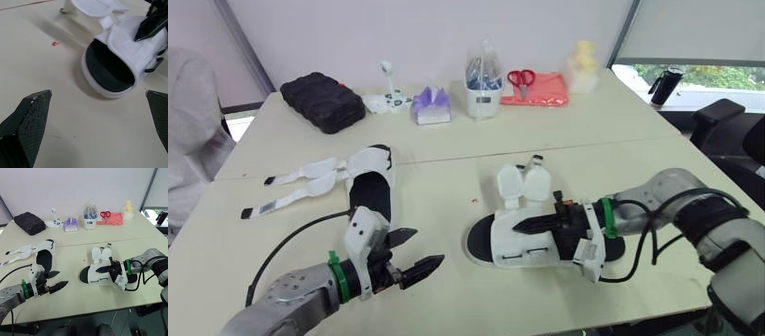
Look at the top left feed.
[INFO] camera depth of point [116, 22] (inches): 9.2
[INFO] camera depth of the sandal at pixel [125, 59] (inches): 7.2
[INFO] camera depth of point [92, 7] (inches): 8.6
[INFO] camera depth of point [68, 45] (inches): 9.6
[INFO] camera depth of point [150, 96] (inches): 3.8
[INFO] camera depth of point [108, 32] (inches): 8.2
